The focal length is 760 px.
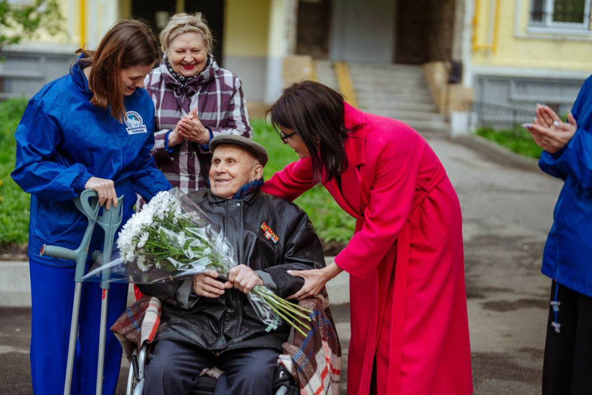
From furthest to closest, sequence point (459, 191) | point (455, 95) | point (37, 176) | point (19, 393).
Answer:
point (455, 95) → point (459, 191) → point (19, 393) → point (37, 176)

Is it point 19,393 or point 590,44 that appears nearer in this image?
point 19,393

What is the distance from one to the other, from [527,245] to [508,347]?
2615mm

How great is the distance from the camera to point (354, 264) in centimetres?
330

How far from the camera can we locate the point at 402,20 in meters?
18.4

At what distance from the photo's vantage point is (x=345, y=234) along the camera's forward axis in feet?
21.6

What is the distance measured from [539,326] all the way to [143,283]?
329 cm

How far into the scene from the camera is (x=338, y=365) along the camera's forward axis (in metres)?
3.61

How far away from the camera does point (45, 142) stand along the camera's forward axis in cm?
323

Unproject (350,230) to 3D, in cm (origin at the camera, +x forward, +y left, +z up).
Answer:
(676, -48, -29)

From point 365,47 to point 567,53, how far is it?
459cm

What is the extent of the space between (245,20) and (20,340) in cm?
1297

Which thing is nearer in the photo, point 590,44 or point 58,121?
point 58,121

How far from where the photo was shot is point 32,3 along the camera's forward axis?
1454cm

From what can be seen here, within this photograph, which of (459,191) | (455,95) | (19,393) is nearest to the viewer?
(19,393)

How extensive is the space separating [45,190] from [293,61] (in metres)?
12.8

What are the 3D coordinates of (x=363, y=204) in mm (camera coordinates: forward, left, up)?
(3389, -301, -30)

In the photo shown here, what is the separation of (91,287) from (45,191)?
0.58 m

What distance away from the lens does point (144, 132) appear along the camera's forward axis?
11.7ft

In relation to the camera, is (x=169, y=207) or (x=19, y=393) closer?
(x=169, y=207)

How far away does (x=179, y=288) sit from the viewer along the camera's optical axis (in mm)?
3445

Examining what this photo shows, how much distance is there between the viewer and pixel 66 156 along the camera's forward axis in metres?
3.37

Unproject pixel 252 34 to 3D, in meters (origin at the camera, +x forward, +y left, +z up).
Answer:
(17.05, 0.98, 3.66)
